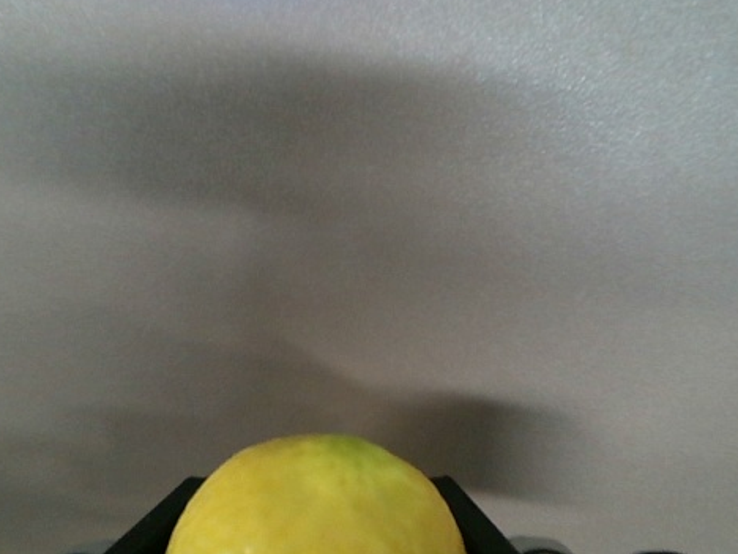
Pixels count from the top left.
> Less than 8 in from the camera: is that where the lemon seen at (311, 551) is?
Yes
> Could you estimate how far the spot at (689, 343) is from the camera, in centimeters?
The spot at (689, 343) sits about 15.3 cm away.
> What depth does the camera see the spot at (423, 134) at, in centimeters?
Its depth is about 14.5 cm.
